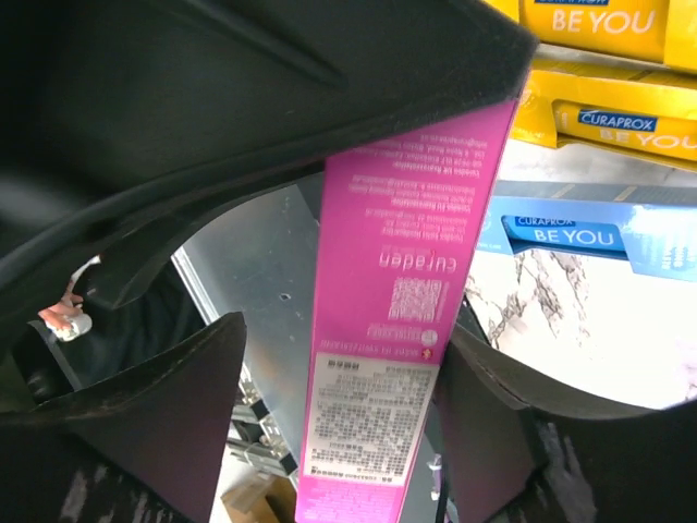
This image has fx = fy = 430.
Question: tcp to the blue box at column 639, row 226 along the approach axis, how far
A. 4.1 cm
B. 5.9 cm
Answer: B

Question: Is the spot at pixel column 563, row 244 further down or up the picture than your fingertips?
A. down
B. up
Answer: B

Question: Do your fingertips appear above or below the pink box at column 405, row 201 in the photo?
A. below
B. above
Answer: A

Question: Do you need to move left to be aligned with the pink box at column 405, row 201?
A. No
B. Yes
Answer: A

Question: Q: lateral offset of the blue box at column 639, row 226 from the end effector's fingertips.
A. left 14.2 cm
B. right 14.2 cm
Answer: B

